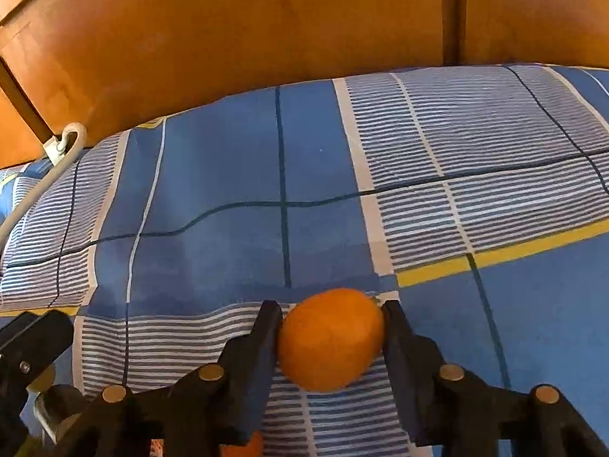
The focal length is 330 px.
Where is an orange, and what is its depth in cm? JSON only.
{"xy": [329, 339], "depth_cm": 9.6}
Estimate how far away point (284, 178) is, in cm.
16.9
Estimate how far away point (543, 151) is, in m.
0.15
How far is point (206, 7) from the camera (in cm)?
18.2
